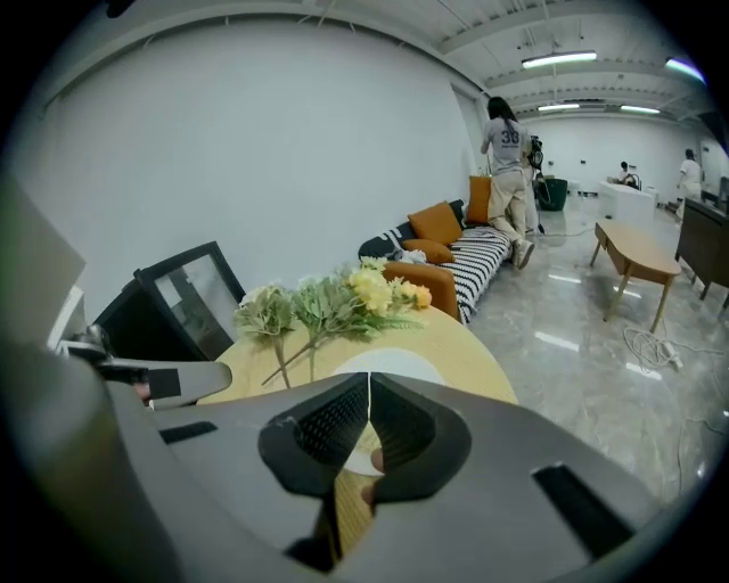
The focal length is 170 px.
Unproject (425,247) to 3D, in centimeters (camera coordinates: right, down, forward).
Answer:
(38.2, -29.1, 112.0)

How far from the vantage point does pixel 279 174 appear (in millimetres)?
781

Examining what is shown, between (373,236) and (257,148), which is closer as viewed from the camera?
(257,148)

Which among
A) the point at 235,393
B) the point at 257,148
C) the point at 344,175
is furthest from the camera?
the point at 344,175

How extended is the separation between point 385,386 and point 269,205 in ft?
3.37

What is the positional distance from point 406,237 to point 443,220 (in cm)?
40.8

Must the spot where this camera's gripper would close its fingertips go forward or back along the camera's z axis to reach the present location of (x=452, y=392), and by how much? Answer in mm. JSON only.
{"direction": "back", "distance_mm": 33}

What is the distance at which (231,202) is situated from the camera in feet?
2.23

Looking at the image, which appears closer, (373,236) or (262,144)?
(262,144)

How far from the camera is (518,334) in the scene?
837mm

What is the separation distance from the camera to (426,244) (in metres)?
1.14

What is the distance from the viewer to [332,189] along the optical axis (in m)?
0.97

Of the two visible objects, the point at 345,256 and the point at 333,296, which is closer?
the point at 333,296

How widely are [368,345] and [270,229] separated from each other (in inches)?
34.71

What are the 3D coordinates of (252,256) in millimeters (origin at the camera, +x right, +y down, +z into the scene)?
(-619, -179, 806)

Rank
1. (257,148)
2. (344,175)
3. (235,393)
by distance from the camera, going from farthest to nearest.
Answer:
(344,175), (257,148), (235,393)

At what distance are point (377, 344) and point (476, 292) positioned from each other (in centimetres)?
85.4

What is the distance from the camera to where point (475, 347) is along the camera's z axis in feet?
0.66

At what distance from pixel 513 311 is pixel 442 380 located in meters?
1.22

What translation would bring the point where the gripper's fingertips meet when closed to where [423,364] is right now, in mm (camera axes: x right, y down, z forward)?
(73, 38, 89)

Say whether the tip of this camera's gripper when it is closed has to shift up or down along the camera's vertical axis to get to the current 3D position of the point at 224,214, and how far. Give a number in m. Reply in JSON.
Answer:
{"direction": "up", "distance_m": 0.434}

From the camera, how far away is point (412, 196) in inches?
53.85

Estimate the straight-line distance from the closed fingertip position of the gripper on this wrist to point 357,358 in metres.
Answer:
0.13

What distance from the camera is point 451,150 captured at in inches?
62.52

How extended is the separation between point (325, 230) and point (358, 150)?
2.054ft

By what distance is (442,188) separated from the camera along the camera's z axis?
62.43 inches

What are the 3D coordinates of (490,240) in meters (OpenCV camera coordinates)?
(0.994, -0.408, 1.218)
